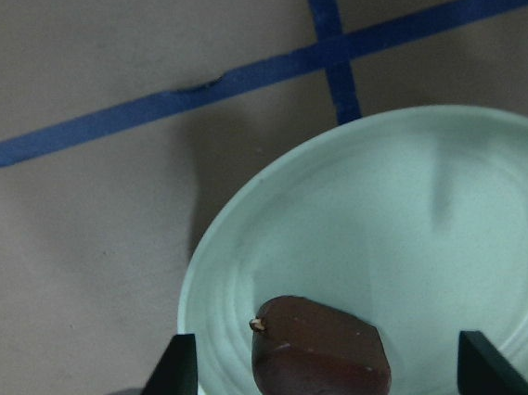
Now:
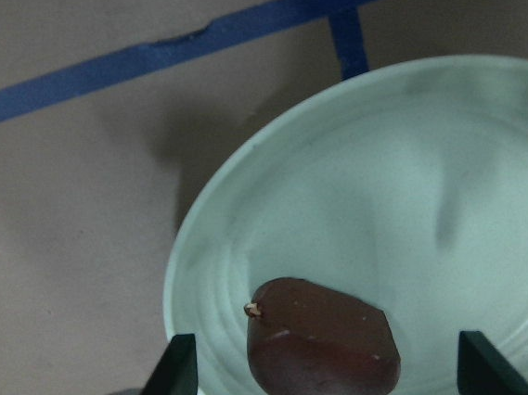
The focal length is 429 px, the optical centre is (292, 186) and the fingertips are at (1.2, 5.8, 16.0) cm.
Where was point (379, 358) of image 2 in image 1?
[371, 369]
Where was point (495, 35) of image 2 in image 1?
[471, 85]
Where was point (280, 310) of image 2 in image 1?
[282, 325]
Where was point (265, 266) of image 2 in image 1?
[269, 285]
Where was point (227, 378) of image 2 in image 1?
[233, 389]
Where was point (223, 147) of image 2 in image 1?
[232, 179]
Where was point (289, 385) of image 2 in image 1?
[290, 394]
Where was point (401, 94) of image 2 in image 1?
[389, 135]
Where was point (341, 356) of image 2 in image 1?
[336, 367]
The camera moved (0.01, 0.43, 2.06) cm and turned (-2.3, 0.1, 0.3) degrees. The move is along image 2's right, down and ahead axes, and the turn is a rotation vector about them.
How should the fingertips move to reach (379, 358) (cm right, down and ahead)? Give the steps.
In image 1: (371, 369)
Lens distortion: small
With the camera's turn undone = (371, 369) rotated by (2.3, -0.1, -0.3) degrees = (370, 349)
Shift in x = 370 - 379 = -9 px, too small to triangulate
Depth by eye ≈ 16.4 cm
Right of the camera = (x - centre x) × depth / focal length = (379 - 292) × 16.4 / 429 = 3.3 cm
Down from the camera = (y - centre y) × depth / focal length = (358 - 186) × 16.4 / 429 = 6.6 cm
Offset = (right, down, depth) - fingertips = (3.3, 6.6, 16.4) - (1.2, 5.8, 16.0) = (2.1, 0.8, 0.4) cm
Would the fingertips close on that exact spot? maybe
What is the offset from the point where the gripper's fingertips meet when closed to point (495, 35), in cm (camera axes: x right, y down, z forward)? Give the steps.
In image 1: (471, 85)
Lens distortion: small
With the camera's turn undone = (471, 85) rotated by (2.3, -0.1, -0.3) degrees = (471, 66)
Shift in y = 66 - 35 = 31 px
Pixels from centre = 66 - 186 = -120 px
Depth = (focal length × move down - pixels from centre × move ahead) / shift = (429 × 0.43 - (-120) × 2.06) / 31 = (184.47 - (-247.2)) / 31 = 431.67 / 31 = 13.9 cm
Right of the camera = (x - centre x) × depth / focal length = (495 - 292) × 13.9 / 429 = 6.6 cm
Down from the camera = (y - centre y) × depth / focal length = (35 - 186) × 13.9 / 429 = -4.9 cm
Offset = (right, down, depth) - fingertips = (6.6, -4.9, 13.9) - (1.2, 5.8, 16.0) = (5.4, -10.7, -2.1) cm
Would the fingertips close on that exact spot? no
